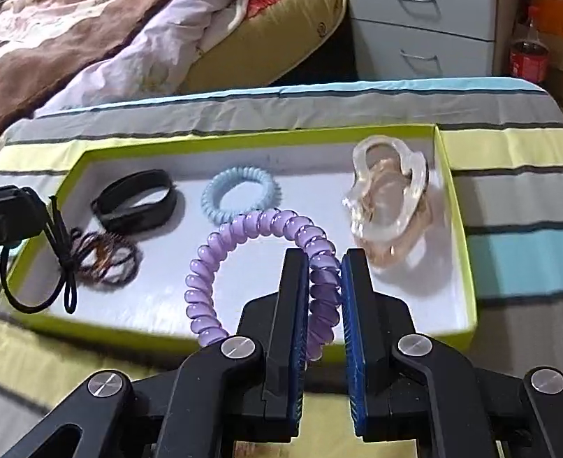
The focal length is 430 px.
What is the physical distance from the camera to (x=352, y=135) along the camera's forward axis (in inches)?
11.13

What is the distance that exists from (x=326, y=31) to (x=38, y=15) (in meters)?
0.905

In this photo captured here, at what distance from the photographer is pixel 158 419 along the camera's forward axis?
68 mm

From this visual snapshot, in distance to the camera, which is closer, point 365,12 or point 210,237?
point 210,237

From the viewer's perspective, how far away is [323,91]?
1.221 ft

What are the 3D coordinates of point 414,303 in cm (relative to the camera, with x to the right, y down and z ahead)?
(7.1, 4.2, 22.3)

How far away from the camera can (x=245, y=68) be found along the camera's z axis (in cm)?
86.8

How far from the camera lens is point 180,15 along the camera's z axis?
721mm

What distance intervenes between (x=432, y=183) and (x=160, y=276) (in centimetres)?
18.8

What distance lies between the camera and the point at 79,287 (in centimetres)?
27.3

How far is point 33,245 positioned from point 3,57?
76.1 cm

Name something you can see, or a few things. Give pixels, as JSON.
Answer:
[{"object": "purple spiral hair ring", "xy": [245, 231]}]

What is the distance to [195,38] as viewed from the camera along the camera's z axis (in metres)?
0.742

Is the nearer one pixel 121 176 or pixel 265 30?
pixel 121 176

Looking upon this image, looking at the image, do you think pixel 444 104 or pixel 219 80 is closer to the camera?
pixel 444 104

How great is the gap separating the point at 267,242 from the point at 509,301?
149mm

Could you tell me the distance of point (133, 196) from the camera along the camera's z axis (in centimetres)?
32.2

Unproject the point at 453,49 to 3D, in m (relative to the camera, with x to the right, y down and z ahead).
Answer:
(0.404, -0.412, 0.890)
